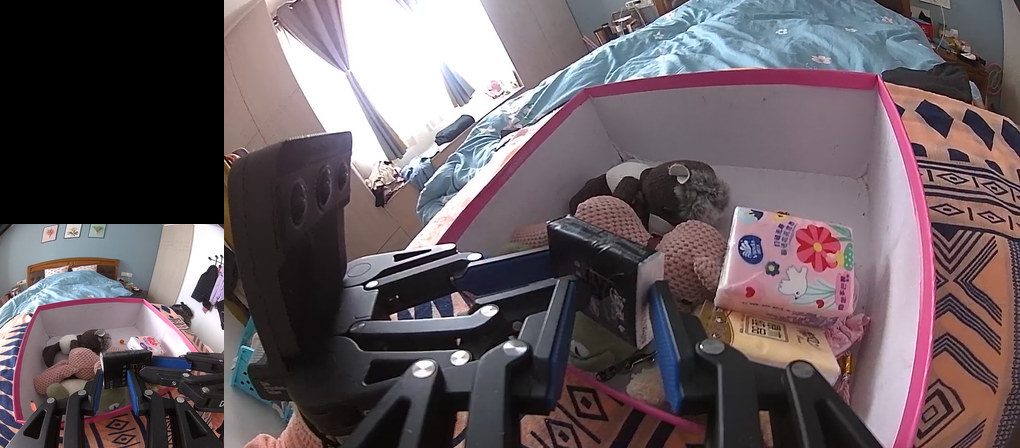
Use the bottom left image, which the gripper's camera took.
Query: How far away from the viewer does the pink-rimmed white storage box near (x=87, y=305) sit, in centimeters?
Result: 24.9
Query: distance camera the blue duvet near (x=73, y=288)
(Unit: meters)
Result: 0.924
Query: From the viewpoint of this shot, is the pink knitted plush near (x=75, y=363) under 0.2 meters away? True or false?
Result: True.
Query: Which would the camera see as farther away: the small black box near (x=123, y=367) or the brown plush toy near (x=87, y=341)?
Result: brown plush toy
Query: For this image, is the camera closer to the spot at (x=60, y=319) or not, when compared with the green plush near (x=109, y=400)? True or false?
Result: False.
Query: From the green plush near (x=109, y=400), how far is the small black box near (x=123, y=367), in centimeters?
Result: 5.9
